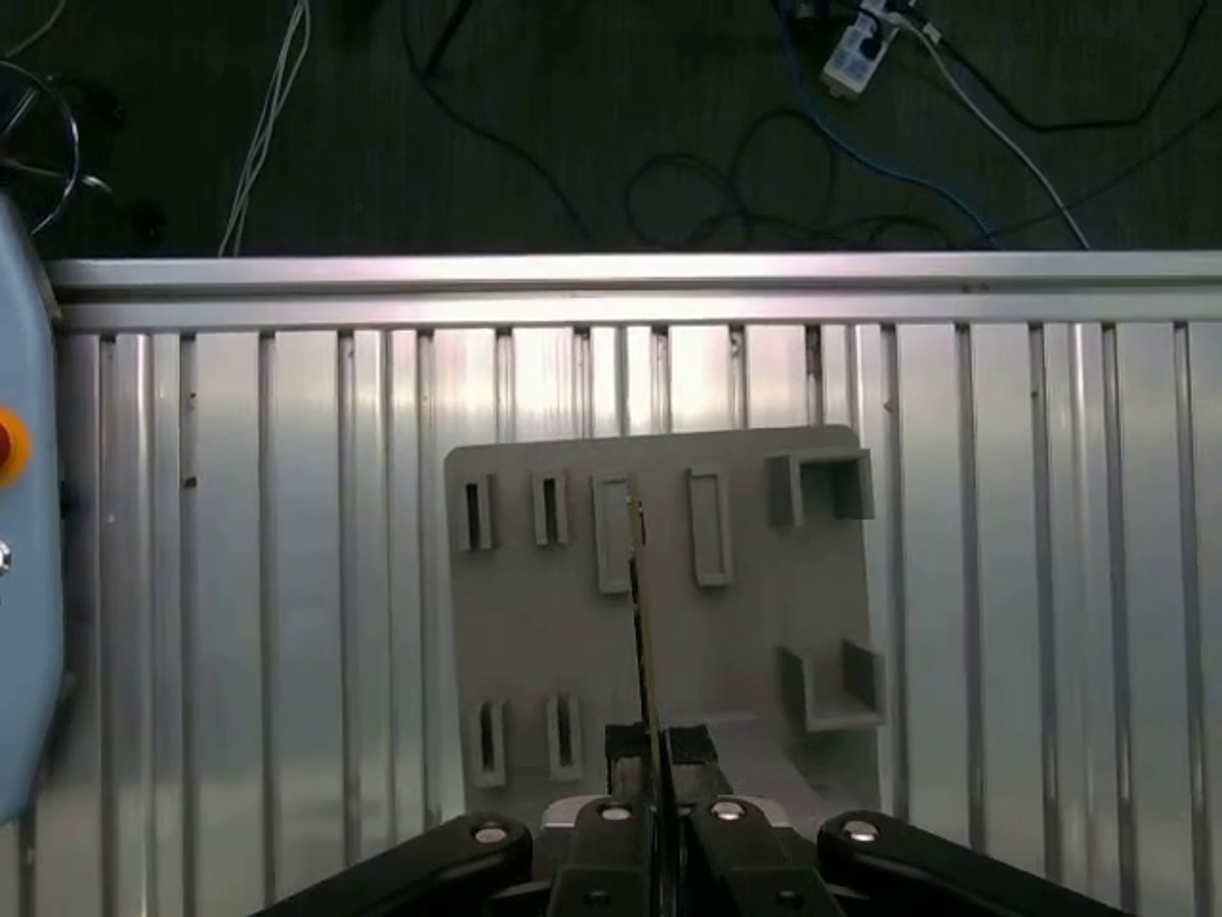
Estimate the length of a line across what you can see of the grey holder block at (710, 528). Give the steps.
Actual size: about 5.8 cm
Endpoints: (706, 468), (714, 588)
Apparent size = sqrt((714 - 706)^2 + (588 - 468)^2) = 120 px
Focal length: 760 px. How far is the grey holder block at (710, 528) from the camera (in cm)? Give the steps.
Depth = focal length * actual size / apparent size = 760 * 5.8 / 120 = 36.7 cm
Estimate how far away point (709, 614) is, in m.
0.376
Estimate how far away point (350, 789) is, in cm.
37.8
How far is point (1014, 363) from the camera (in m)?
0.394
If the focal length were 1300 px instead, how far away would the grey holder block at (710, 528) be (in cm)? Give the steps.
Depth = focal length * actual size / apparent size = 1300 * 5.8 / 120 = 62.8 cm
